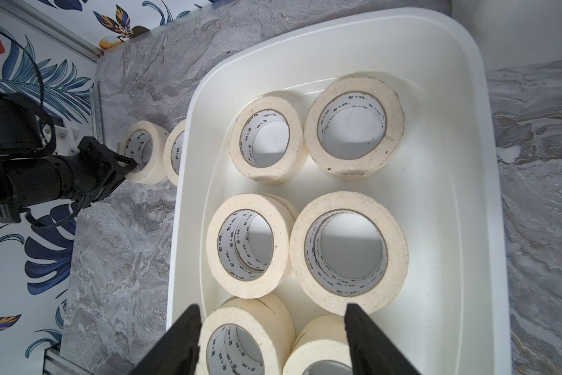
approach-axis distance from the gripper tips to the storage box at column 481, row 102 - 12.9 centimetres
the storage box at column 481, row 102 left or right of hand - right
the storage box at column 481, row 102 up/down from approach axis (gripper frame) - 6.9 centimetres up
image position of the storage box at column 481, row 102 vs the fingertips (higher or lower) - higher
